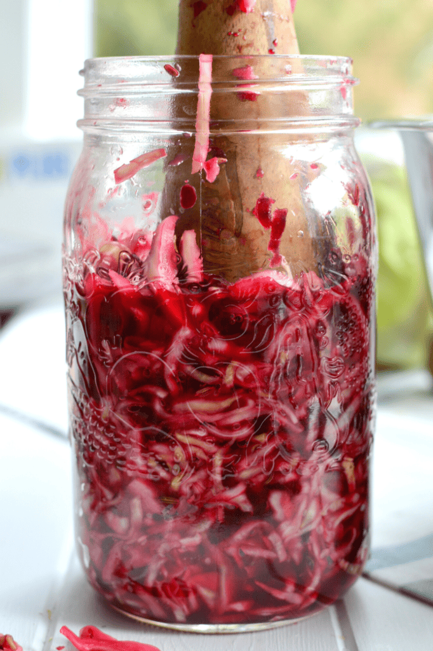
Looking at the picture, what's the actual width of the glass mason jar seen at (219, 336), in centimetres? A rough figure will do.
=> 9cm
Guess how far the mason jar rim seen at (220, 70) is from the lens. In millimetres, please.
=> 330mm
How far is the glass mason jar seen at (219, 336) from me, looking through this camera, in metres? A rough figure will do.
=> 0.33m
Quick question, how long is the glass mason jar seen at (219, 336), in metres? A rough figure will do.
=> 0.17m
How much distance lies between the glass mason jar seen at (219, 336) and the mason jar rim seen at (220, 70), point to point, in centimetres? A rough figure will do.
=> 8cm
